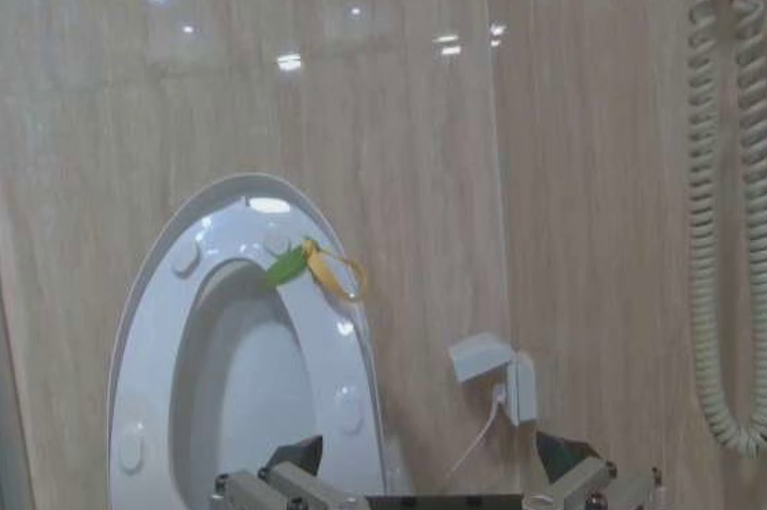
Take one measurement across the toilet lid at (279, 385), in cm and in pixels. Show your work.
Physical span ≈ 36.5 cm
Endpoints: (109, 403), (373, 376)
Apparent span = √((373 - 109)² + (403 - 376)²) = 265 px
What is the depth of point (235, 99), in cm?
91.8
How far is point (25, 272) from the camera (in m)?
0.91
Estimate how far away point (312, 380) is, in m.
0.61
